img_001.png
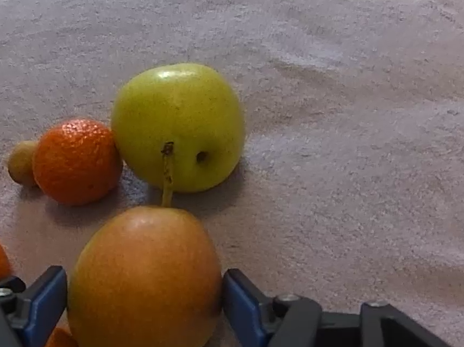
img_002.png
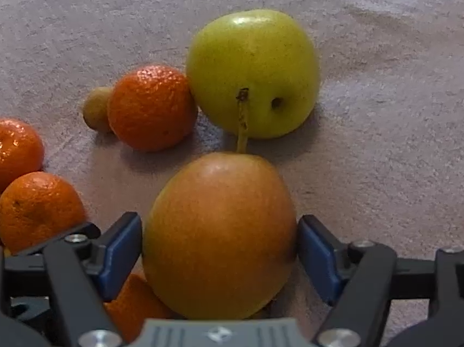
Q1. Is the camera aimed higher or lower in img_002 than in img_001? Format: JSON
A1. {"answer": "lower"}

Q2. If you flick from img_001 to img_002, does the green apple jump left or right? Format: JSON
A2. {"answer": "right"}

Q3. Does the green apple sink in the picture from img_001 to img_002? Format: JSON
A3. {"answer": "no"}

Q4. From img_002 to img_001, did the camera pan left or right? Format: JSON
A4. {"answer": "right"}

